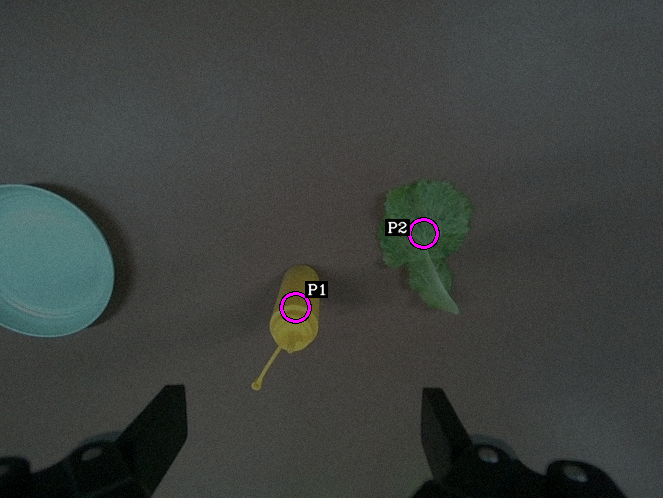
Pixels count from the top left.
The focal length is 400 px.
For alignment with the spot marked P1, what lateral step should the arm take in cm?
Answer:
left 2.4 cm
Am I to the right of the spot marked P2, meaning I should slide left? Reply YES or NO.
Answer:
NO
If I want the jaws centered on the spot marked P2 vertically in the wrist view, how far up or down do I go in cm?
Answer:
up 4.2 cm
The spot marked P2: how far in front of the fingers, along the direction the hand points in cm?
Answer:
32.8 cm
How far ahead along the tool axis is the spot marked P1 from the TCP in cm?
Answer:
22.8 cm
